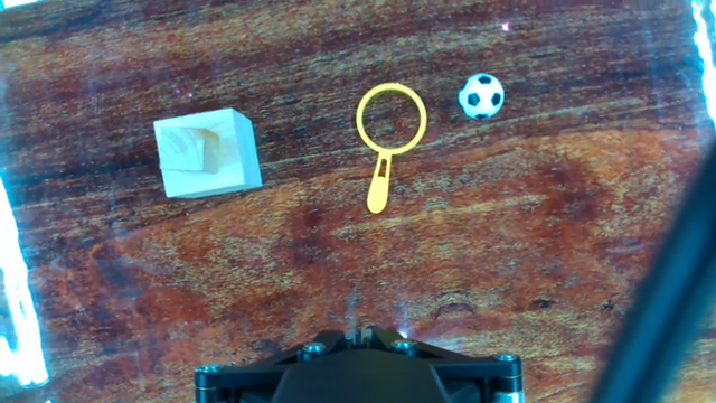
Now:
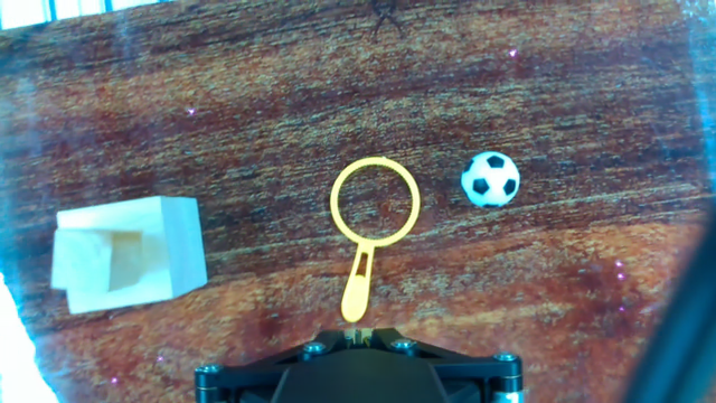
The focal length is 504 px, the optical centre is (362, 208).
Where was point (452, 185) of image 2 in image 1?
[452, 104]
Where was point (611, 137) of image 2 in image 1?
[575, 62]
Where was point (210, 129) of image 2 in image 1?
[260, 65]
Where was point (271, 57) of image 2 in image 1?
[306, 6]
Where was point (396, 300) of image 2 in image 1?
[409, 196]
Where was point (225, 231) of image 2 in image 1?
[274, 145]
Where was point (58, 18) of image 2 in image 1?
out of view
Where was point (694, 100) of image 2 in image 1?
[640, 32]
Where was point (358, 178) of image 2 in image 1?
[377, 101]
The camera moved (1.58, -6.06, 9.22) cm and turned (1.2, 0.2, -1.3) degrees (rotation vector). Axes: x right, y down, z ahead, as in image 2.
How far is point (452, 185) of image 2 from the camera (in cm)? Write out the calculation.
Match in image 1: (452, 104)
Lens distortion: small
Without the rotation = (452, 104) rotated by (-1.2, -0.2, 1.3) degrees = (452, 117)
Shift in y = 117 - 185 = -68 px
Pixels from centre = 117 - 208 = -91 px
Depth = (focal length * move down - pixels from centre * move ahead) / shift = (504 * (-6.06) - (-91) * 9.22) / (-68) = (-3054.24 - (-839.02)) / (-68) = -2215.22 / (-68) = 32.6 cm
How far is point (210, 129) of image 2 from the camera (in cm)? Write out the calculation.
Match in image 1: (260, 65)
Lens distortion: small
Without the rotation = (260, 65) rotated by (-1.2, -0.2, 1.3) degrees = (262, 74)
Shift in y = 74 - 129 = -55 px
Pixels from centre = 74 - 208 = -134 px
Depth = (focal length * move down - pixels from centre * move ahead) / shift = (504 * (-6.06) - (-134) * 9.22) / (-55) = (-3054.24 - (-1235.48)) / (-55) = -1818.76 / (-55) = 33.1 cm
